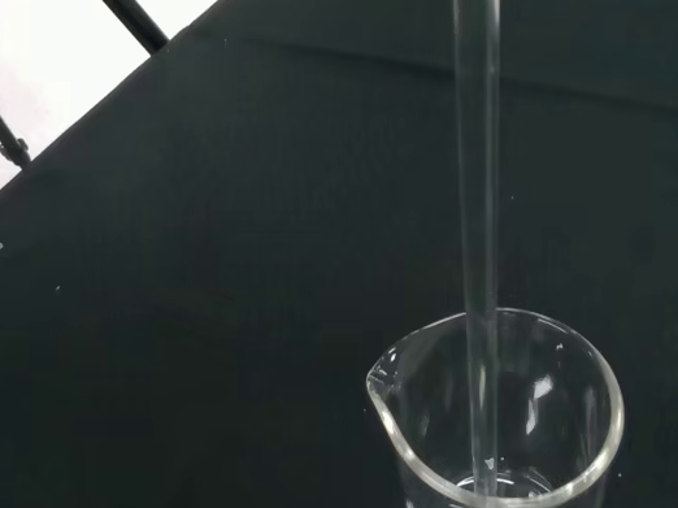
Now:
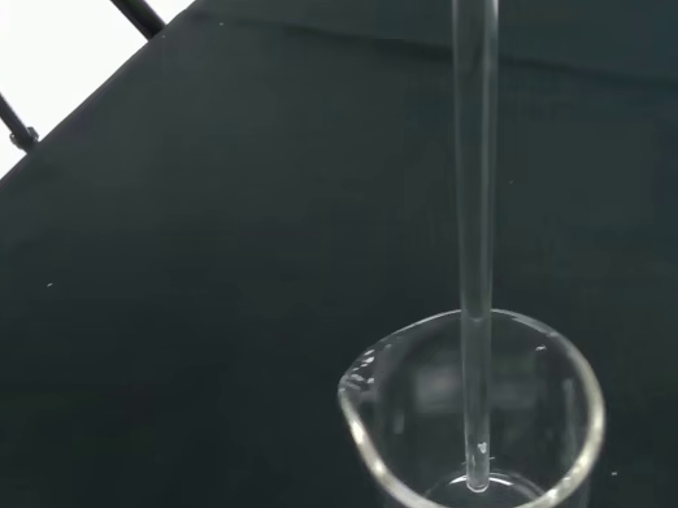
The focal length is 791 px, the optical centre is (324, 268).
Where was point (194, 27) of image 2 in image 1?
[198, 43]
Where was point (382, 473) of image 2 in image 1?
[413, 458]
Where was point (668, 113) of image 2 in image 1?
[662, 135]
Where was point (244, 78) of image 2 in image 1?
[249, 92]
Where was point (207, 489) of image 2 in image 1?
[218, 488]
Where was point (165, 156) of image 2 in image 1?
[171, 165]
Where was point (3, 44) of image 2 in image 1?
out of view
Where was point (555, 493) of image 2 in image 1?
[573, 486]
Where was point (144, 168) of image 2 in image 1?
[151, 176]
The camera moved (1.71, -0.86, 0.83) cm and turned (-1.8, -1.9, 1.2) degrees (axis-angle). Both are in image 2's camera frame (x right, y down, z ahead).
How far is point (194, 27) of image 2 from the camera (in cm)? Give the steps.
Same point in image 1: (198, 43)
Lens distortion: small
Without the rotation = (198, 43) rotated by (1.8, 1.9, -1.2) degrees = (219, 19)
Shift in x = 219 − 194 = 25 px
Pixels from centre = 219 − 324 = -105 px
Depth = (focal length × move right − pixels from centre × move ahead) / shift = (791 × 1.71 − (-105) × 0.83) / 25 = (1352.61 − (-87.15)) / 25 = 1439.76 / 25 = 57.6 cm
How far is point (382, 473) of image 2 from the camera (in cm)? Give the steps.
Same point in image 1: (413, 458)
Lens distortion: small
Without the rotation = (413, 458) rotated by (1.8, 1.9, -1.2) degrees = (443, 431)
Shift in x = 443 − 382 = 61 px
Pixels from centre = 443 − 324 = 119 px
Depth = (focal length × move right − pixels from centre × move ahead) / shift = (791 × 1.71 − 119 × 0.83) / 61 = (1352.61 − 98.77) / 61 = 1253.84 / 61 = 20.6 cm
